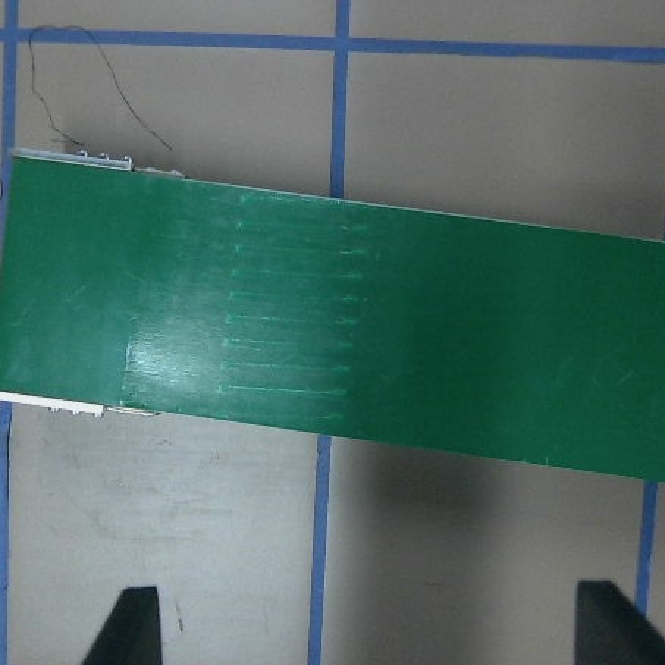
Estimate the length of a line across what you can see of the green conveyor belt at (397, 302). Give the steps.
Real size ≈ 14.7 cm
Endpoints: (379, 441), (410, 210)
Size in the image = √((410 - 379)² + (441 - 210)²) = 233 px
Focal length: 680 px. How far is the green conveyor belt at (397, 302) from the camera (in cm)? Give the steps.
Distance from the camera = focal length × real size / size in the image = 680 × 14.7 / 233 = 42.9 cm
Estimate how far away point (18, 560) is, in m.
0.517
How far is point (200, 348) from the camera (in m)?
0.431
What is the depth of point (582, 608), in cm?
14.2
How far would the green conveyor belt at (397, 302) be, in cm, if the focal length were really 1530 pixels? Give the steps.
Distance from the camera = focal length × real size / size in the image = 1530 × 14.7 / 233 = 96.5 cm
